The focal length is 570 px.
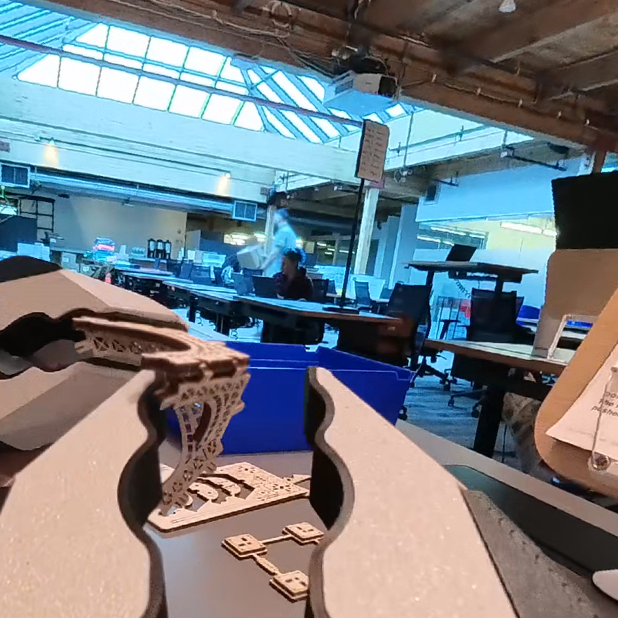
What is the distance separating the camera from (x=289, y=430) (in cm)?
64.5

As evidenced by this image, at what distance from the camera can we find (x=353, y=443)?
0.336 ft

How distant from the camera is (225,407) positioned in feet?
0.479

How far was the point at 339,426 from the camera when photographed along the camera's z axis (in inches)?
4.22

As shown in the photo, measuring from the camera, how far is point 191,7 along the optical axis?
5.364 metres

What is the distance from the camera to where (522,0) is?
18.735ft

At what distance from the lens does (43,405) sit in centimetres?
16.6
